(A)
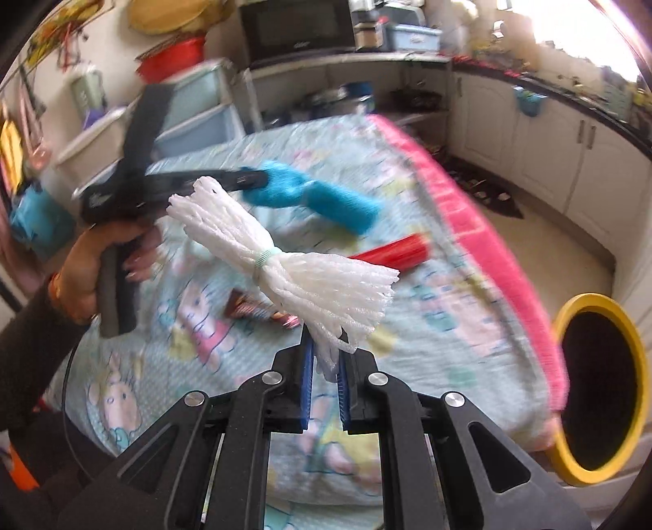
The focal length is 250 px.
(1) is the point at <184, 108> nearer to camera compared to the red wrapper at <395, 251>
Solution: No.
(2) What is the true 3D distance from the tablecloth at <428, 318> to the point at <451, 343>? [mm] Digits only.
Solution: 31
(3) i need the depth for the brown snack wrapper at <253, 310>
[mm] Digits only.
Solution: 227
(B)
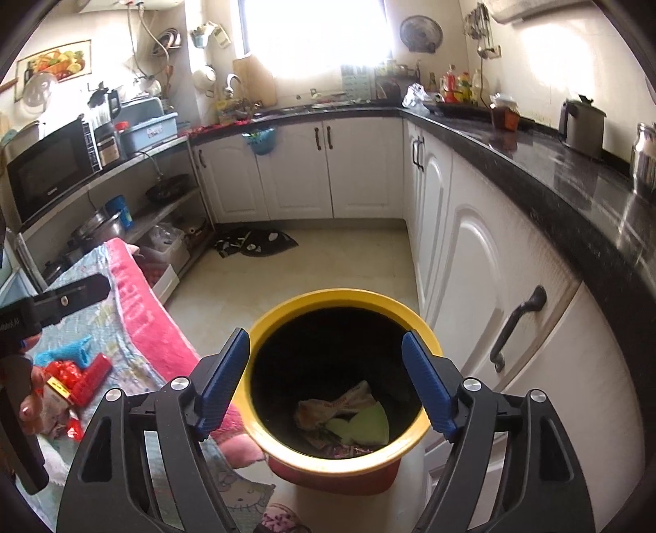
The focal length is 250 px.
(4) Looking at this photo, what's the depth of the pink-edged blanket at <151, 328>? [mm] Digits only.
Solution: 302
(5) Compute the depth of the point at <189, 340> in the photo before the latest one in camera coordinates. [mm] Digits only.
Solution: 223
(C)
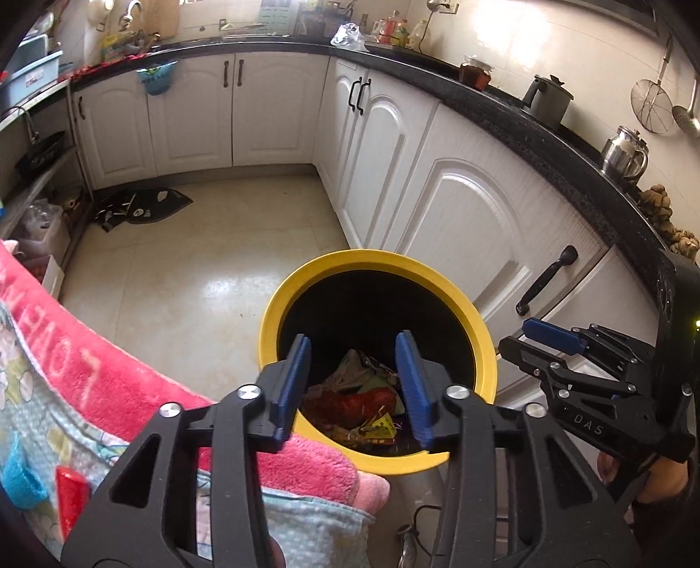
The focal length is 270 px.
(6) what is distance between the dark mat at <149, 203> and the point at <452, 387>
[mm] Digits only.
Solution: 1441
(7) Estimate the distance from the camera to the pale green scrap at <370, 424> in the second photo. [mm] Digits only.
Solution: 394
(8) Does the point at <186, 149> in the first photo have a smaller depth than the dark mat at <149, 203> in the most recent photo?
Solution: Yes.
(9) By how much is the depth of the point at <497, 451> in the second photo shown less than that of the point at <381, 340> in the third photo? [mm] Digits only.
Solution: 272
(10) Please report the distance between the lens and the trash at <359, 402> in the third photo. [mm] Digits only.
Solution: 379
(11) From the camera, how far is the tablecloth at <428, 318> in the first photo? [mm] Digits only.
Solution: 205
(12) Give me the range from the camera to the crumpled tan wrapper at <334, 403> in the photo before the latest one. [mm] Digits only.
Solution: 455
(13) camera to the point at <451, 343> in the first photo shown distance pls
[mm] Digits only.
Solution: 184
